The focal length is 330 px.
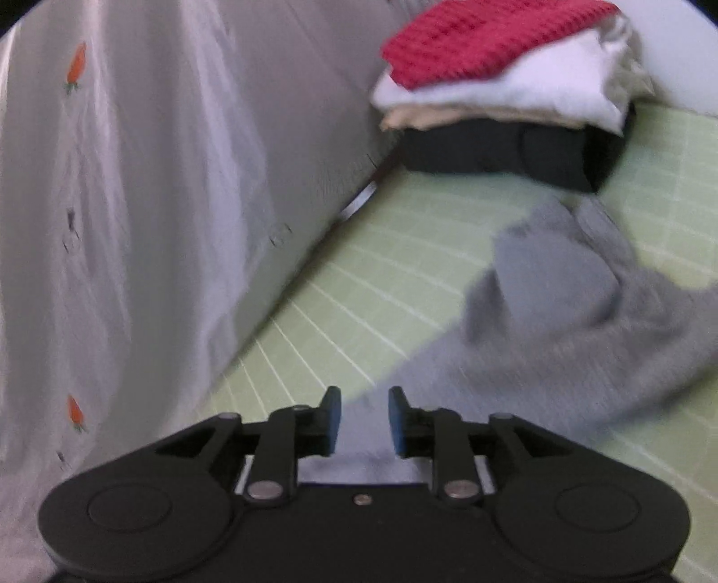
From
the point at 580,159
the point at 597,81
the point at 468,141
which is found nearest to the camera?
the point at 597,81

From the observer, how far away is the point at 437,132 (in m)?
0.348

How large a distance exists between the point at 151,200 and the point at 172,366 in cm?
24.8

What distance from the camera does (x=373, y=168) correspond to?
0.470 m

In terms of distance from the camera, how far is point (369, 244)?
0.432 meters

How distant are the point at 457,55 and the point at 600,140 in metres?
0.163

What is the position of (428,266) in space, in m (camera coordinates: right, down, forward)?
(0.065, -0.046, 0.344)

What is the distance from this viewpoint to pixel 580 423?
16.4cm

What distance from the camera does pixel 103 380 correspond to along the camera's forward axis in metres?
0.386

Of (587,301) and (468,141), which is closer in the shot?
(587,301)

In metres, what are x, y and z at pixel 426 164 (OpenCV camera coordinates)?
(0.077, -0.186, 0.393)

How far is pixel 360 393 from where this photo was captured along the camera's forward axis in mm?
300

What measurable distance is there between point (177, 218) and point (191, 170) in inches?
2.50

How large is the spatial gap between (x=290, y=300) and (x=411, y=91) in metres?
0.321

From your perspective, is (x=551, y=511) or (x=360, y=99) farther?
(x=360, y=99)

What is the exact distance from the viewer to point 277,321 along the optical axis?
46.0 cm

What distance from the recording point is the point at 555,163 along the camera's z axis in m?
0.240
